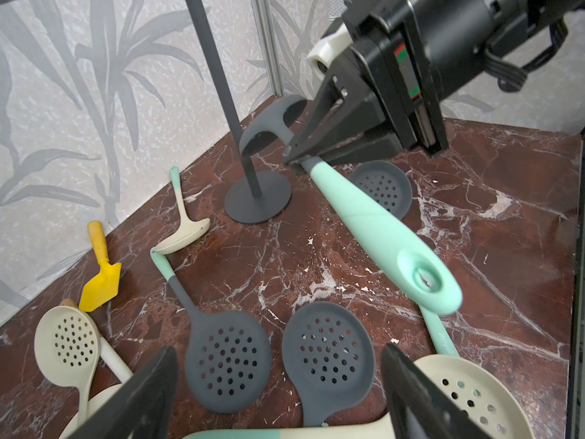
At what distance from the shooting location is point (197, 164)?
61.6cm

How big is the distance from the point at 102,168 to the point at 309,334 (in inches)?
20.35

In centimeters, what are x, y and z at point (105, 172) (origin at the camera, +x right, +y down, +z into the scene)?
(-39.6, -9.3, 50.1)

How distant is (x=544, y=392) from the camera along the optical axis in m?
0.254

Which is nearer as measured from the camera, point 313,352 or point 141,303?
point 313,352

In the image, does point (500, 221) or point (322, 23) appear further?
point (322, 23)

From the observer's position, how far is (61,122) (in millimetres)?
423

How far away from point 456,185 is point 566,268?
16.8 centimetres

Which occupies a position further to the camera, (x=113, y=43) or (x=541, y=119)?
(x=541, y=119)

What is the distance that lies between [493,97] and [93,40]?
0.792m

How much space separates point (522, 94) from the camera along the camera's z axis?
1.667ft

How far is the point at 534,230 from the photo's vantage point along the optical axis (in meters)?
0.360

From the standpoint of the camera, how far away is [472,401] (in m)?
0.235

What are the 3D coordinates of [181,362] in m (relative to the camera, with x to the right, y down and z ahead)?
(-0.150, 0.180, 0.323)

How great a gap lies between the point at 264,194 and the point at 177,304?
24.1 cm

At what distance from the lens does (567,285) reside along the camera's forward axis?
0.311 meters

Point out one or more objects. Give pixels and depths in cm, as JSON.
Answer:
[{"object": "grey skimmer", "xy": [379, 235], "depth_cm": 11.4}, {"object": "dark utensil rack", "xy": [224, 95], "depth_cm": 35.5}]

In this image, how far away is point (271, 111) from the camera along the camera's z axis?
0.259 meters
